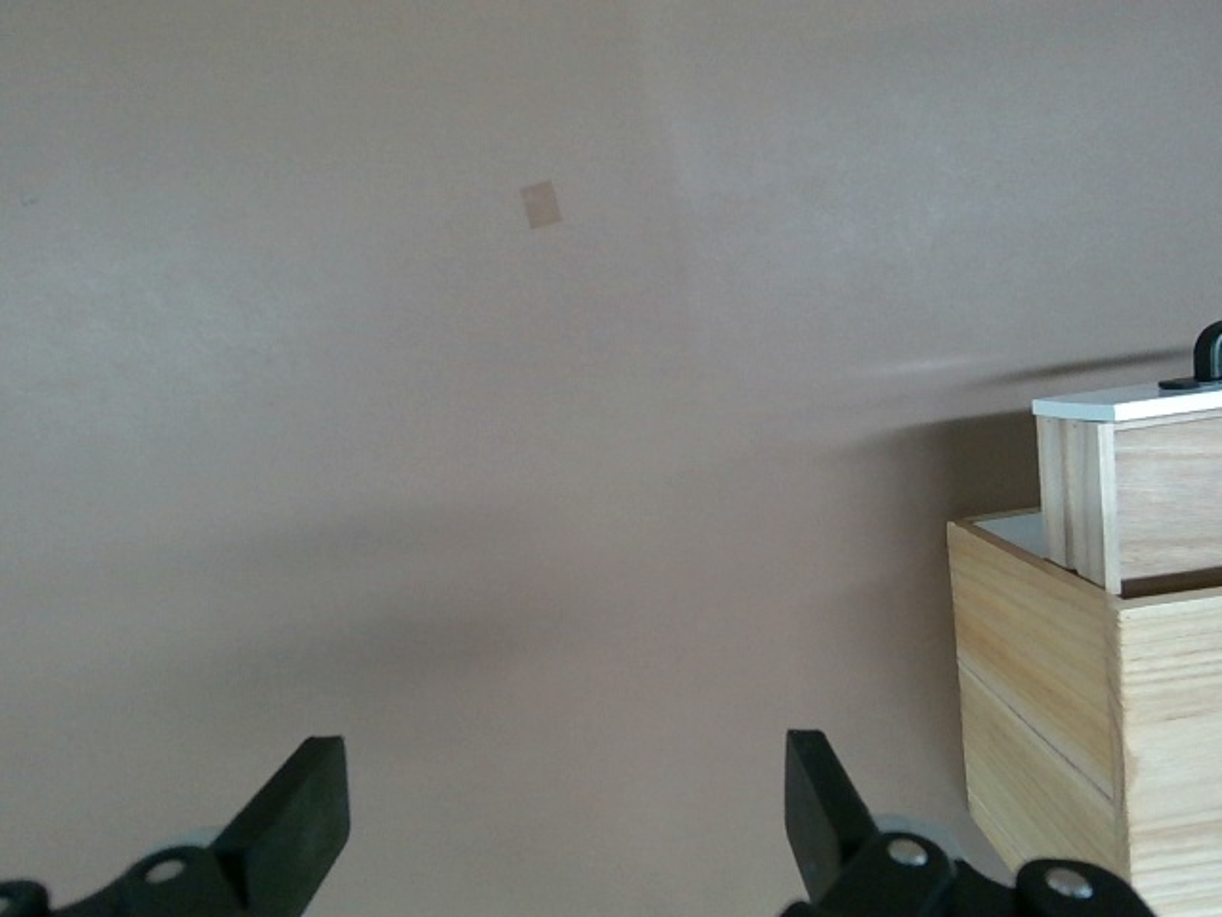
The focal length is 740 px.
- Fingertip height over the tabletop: 40.6 centimetres
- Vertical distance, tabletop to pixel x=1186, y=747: 20.6 centimetres
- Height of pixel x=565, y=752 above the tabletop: 0.0 centimetres
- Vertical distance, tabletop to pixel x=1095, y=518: 16.2 centimetres
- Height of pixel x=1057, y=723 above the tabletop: 14.2 centimetres
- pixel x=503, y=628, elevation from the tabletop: 0.0 centimetres
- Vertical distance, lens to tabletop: 55.8 centimetres
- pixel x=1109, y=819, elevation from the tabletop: 19.0 centimetres
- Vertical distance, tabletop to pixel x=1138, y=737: 20.4 centimetres
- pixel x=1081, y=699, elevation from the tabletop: 16.6 centimetres
